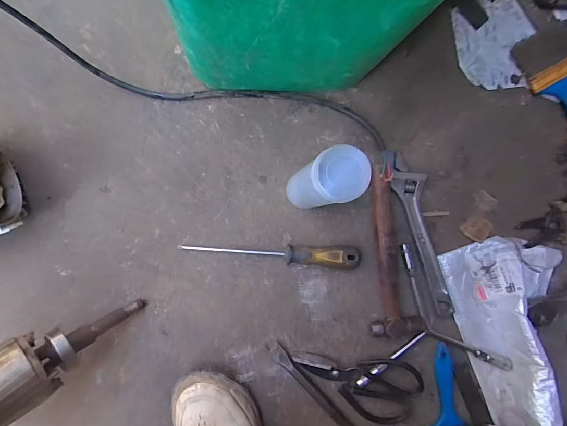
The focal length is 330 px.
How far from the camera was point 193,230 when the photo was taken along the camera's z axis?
1.499 ft

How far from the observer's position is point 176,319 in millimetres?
444

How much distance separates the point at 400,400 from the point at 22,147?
63.3 cm

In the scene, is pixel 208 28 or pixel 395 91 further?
pixel 395 91

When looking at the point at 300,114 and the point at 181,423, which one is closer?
the point at 181,423

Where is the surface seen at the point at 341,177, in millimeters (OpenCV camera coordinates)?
(55, -34, 332)

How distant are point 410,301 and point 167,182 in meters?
0.392

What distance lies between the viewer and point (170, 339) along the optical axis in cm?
44.1

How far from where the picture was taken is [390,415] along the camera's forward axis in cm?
48.0

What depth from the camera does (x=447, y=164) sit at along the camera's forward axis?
0.528m

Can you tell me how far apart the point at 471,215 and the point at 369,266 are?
174 millimetres

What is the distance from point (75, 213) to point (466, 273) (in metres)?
0.568

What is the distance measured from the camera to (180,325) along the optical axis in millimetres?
445

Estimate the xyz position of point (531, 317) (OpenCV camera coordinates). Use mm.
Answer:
(344, 148, 492)

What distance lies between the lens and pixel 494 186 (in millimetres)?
533

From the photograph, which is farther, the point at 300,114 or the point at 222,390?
the point at 300,114

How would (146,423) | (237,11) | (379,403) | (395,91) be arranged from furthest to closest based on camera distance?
(395,91) → (379,403) → (146,423) → (237,11)

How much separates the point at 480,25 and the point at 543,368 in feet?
1.624

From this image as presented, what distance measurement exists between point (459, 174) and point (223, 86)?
1.226 feet

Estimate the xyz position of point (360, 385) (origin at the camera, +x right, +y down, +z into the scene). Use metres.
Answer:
(0.108, 0.245, 0.468)

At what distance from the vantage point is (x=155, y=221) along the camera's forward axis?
450mm

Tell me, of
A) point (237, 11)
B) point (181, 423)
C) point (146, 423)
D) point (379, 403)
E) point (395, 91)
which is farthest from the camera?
point (395, 91)

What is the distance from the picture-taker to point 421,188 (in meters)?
0.503
